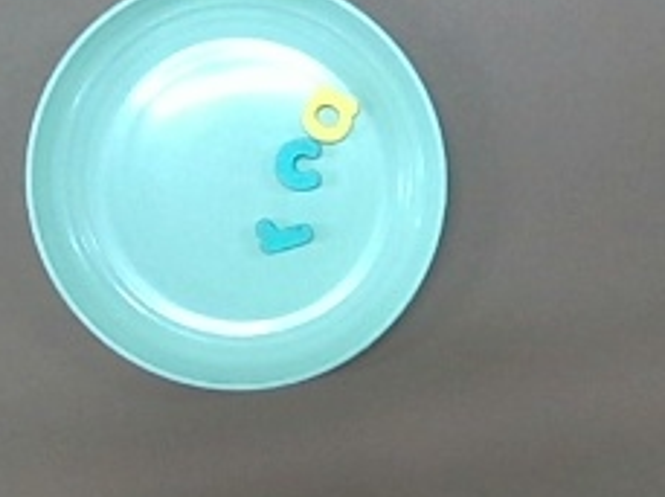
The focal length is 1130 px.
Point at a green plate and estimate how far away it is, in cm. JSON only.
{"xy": [239, 231], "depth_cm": 55.1}
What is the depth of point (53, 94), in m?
0.53
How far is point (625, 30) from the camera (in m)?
0.55
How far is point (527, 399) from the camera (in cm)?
56.7
